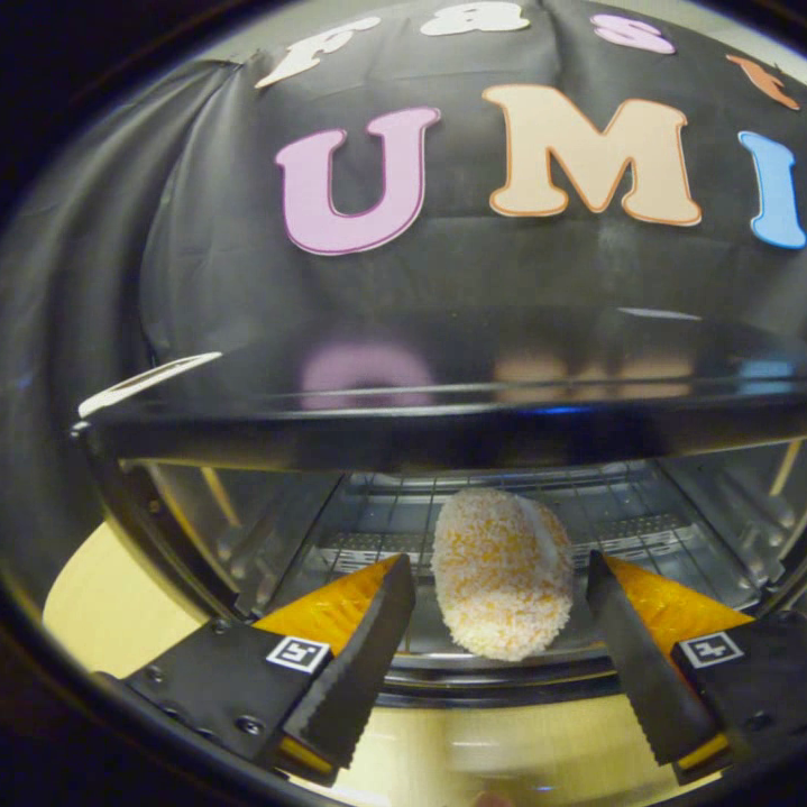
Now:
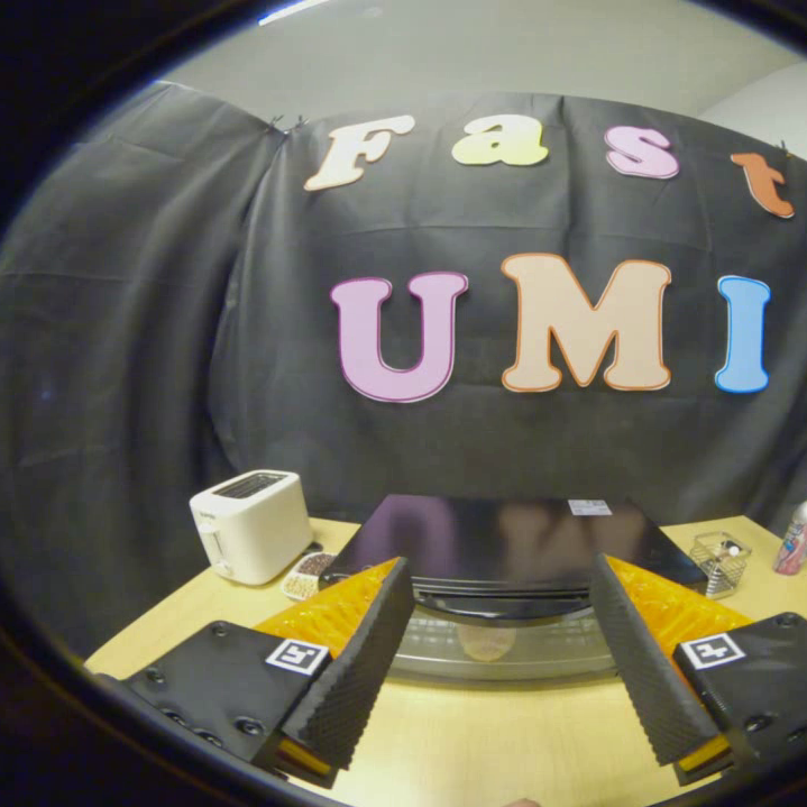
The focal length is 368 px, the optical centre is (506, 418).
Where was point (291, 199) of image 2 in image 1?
[240, 97]
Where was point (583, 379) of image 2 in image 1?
[595, 204]
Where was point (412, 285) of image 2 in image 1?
[371, 126]
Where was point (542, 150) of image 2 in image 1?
[523, 21]
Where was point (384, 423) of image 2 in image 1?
[340, 282]
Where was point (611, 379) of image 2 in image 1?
[630, 207]
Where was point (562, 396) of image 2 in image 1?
[569, 228]
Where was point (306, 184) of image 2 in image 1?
[258, 84]
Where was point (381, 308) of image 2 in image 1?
[333, 156]
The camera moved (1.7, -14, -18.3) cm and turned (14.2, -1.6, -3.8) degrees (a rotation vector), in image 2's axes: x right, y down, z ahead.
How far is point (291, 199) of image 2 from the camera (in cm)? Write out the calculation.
In image 1: (240, 97)
Lens distortion: too large to triangulate
Depth by eye ≈ 64.1 cm
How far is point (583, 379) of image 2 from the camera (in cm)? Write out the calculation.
In image 1: (595, 204)
Lens distortion: too large to triangulate
Depth by eye ≈ 70.7 cm
